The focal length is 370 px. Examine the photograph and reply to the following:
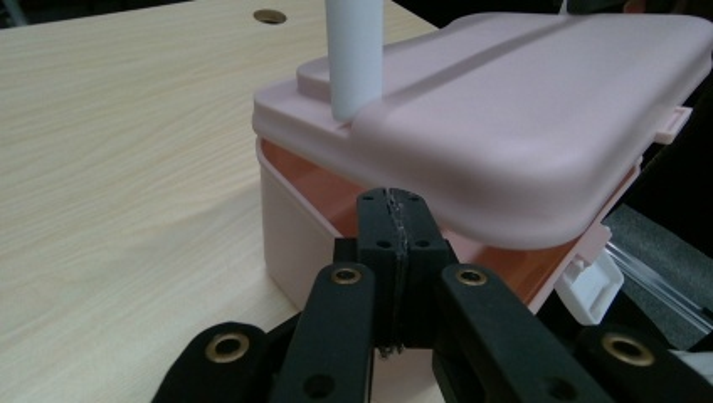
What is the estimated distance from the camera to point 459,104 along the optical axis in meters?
0.134

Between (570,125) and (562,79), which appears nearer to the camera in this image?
(570,125)

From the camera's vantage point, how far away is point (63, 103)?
1.161 ft

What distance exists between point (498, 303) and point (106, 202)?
324mm

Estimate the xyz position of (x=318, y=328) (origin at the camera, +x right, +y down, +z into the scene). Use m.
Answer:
(-0.006, 0.020, 0.058)

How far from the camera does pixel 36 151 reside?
0.312 m

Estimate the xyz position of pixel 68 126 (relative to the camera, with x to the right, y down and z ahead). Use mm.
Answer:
(-268, -70, 337)

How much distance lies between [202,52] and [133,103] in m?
0.123

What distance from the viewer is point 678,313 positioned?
116.7 centimetres

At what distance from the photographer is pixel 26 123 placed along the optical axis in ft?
1.081

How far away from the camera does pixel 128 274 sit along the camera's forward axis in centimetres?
26.0

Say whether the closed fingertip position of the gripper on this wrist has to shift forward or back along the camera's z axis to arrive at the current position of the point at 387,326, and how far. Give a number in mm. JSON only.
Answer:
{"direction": "back", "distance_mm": 30}

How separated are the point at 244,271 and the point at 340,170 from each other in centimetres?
16.4

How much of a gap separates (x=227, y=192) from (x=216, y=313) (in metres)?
0.112

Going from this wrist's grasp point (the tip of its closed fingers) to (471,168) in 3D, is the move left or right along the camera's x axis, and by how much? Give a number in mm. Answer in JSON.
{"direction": "right", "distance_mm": 27}

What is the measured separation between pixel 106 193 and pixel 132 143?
0.202 ft

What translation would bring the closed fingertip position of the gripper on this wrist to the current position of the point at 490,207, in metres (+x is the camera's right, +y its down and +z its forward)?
(0.033, -0.006, 0.004)

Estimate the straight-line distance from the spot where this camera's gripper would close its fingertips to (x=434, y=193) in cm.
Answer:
1.8

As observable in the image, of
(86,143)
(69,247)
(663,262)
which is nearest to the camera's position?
(69,247)

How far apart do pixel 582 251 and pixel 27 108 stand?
1.531 feet

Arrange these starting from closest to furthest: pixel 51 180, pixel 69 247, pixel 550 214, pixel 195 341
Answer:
pixel 195 341
pixel 550 214
pixel 69 247
pixel 51 180

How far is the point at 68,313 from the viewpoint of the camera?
23.7 centimetres

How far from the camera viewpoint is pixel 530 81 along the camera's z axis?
15.4 centimetres

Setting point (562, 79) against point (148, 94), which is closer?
point (562, 79)

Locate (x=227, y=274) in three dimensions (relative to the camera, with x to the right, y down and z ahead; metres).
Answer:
(-0.097, 0.055, 0.274)

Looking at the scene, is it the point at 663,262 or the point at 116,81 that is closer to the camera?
the point at 116,81

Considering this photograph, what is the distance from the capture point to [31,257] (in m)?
0.255
